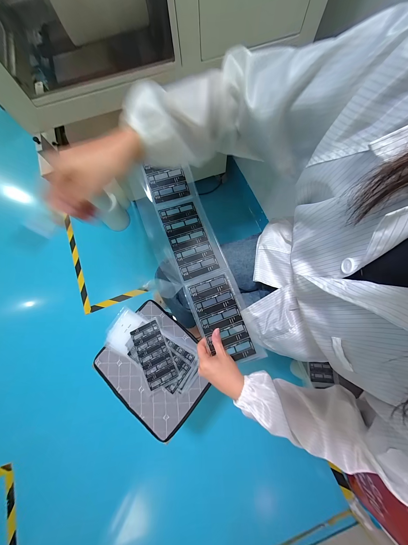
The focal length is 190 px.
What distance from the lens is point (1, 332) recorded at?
179.6cm

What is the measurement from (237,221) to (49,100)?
3.039 ft

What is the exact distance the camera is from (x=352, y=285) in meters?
0.212

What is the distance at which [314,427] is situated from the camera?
30.7 centimetres

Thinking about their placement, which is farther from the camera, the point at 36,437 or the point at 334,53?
the point at 36,437

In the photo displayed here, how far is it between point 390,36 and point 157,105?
233mm

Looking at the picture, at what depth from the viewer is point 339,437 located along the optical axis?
0.970ft

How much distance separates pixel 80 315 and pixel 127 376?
201.1 cm

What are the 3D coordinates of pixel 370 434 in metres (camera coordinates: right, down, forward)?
(0.233, 0.226, 0.264)

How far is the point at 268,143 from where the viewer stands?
11.49 inches

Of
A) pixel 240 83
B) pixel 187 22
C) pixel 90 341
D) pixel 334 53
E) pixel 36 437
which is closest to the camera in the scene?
pixel 334 53

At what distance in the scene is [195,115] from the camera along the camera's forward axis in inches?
10.82

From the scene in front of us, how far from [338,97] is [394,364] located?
0.292 meters

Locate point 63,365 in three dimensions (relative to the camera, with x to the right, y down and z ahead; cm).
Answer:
(-138.1, 91.6, 185.0)

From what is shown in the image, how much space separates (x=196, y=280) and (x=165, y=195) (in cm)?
21.7

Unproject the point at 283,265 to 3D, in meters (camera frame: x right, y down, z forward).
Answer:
(0.184, -0.016, 0.435)

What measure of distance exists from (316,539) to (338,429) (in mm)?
1042

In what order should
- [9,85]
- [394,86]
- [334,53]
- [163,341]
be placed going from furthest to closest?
[163,341], [9,85], [334,53], [394,86]

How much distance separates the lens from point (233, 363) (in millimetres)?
361

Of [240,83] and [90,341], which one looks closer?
[240,83]

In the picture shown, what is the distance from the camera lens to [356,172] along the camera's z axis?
204 mm

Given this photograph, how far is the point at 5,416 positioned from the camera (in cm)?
155.7

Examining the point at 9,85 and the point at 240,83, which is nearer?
the point at 240,83
